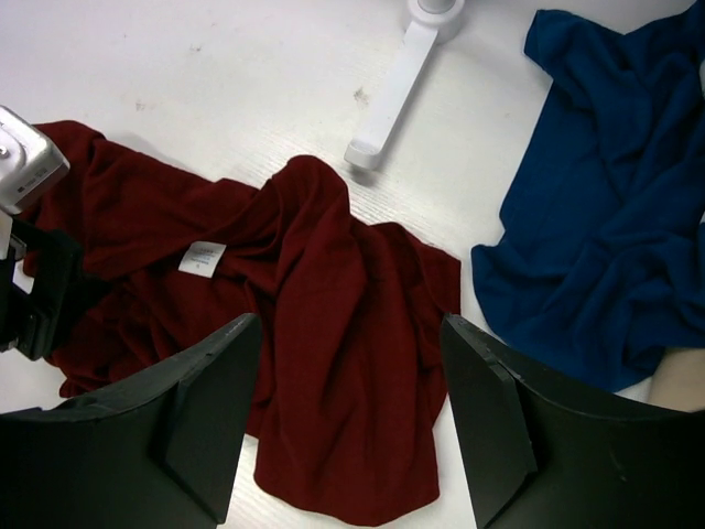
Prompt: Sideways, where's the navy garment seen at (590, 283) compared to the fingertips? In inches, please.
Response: Right by 7.3 inches.

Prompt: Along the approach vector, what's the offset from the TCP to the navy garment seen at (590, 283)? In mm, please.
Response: Roughly 126 millimetres.

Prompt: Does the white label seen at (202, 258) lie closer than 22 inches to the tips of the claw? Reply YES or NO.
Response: YES.

